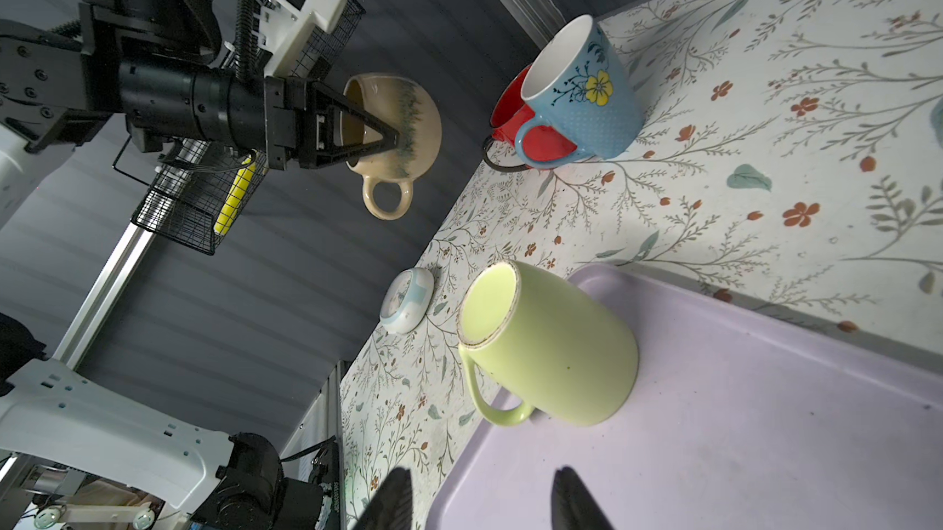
Which way should the lilac plastic tray at x=799, y=474 be pushed to move it toward the nearest side edge of the photo, left or right?
Right.
If this photo were mirrored by mistake, on which side of the tan mug at x=389, y=95 would the blue flowered mug at x=575, y=90 appear, left or right?
Left.
Would the left-right distance between the tan mug at x=389, y=95 and the blue flowered mug at x=575, y=90 start shrinking if the tan mug at x=389, y=95 rolled toward the right of the picture?
Yes.
Scanning this photo from bottom to top, which do you reach first, the yellow-green mug at x=539, y=335 or the blue flowered mug at x=575, y=90?
The yellow-green mug.
